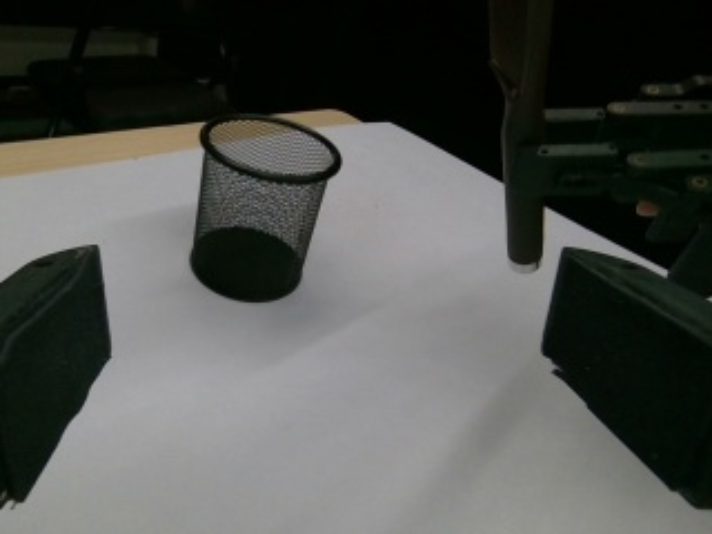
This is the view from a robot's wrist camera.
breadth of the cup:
77 mm.
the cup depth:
298 mm.
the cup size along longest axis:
129 mm.
